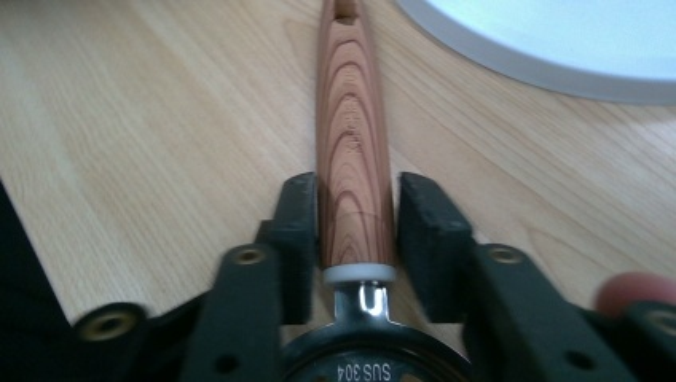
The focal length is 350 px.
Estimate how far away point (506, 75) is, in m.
0.132
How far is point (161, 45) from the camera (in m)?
0.151
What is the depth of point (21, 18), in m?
0.164
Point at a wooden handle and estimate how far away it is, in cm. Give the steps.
Pixel: (353, 159)
Edges: (317, 134), (384, 131)
Span in the image = √((384 − 317)² + (134 − 131)²) = 67 px
Real span ≈ 1.9 cm
Depth = focal length × real span ÷ span in the image = 350 × 1.9 ÷ 67 = 9.9 cm
